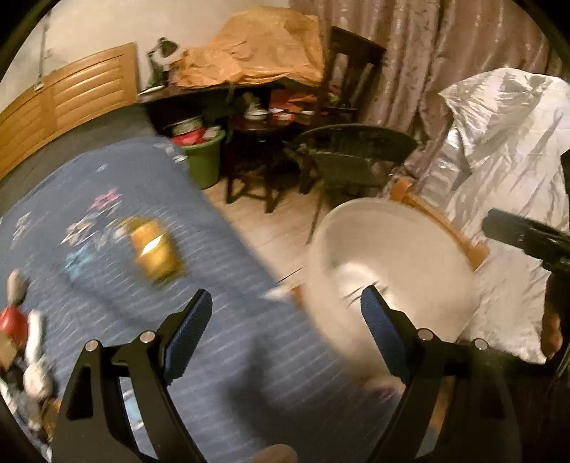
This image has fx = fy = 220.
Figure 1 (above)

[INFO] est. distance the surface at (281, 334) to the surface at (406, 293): 30.2 centimeters.
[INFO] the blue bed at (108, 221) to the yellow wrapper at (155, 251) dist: 16.8 centimeters.
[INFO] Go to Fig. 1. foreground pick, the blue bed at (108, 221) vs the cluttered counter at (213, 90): The blue bed.
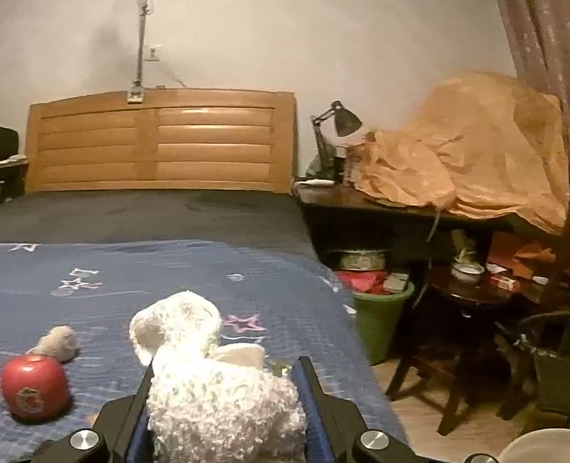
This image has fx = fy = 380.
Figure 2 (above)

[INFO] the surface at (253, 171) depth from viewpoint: 186.6 centimeters.
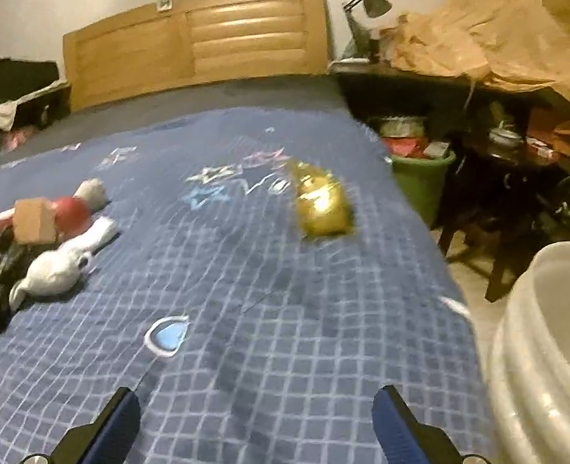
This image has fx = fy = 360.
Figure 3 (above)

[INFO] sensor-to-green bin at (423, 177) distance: 118.0 centimeters.
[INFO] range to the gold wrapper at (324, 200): 31.8 centimeters.
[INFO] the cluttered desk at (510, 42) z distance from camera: 107.4 centimeters.
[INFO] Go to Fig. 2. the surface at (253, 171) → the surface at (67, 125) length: 104.7 centimeters.
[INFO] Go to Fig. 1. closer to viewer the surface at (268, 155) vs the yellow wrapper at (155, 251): The yellow wrapper at (155, 251).
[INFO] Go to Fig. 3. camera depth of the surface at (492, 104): 114.1 centimeters.
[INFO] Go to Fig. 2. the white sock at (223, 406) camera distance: 8.2 centimeters.
